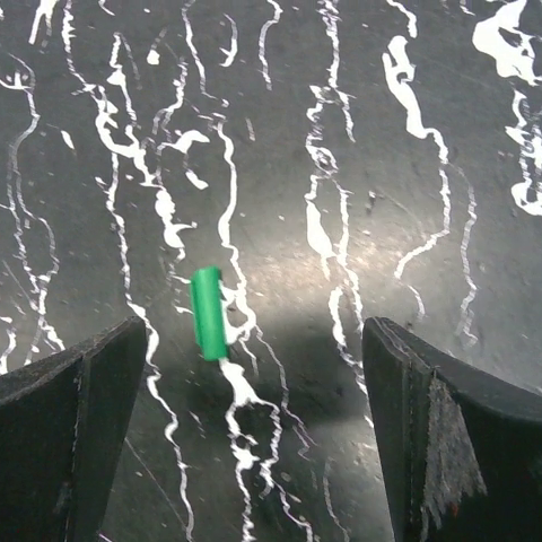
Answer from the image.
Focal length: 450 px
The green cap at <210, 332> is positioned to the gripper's left.
